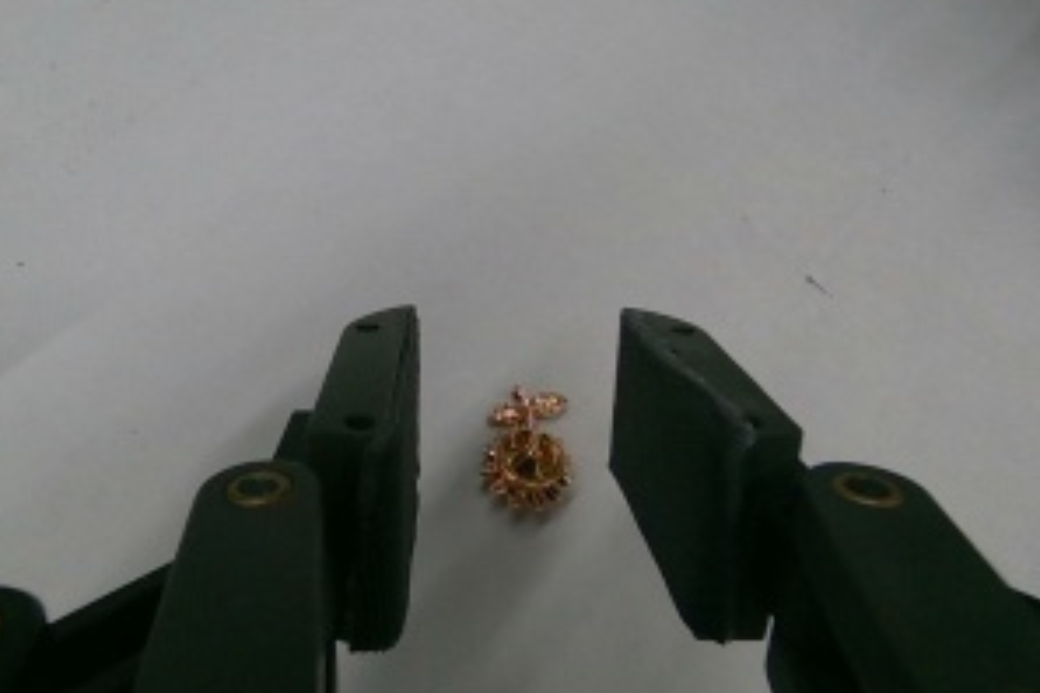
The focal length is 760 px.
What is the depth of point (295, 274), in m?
0.137
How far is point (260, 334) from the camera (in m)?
0.131
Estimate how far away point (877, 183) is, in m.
0.159
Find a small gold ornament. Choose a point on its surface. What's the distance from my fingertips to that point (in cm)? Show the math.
Where the fingertips would meet: pixel (530, 418), depth ≈ 11.4 cm
Small gold ornament: pixel (523, 456), depth ≈ 12.4 cm
Forward = object depth − fingertip depth = 12.4 − 11.4 = 1.0 cm
Right of the fingertips ≈ 0.0 cm
Down from the fingertips ≈ 0.7 cm
Total distance = √(forward² + right² + down²) = √(1.0² + 0.0² + 0.7²) = 1.2 cm
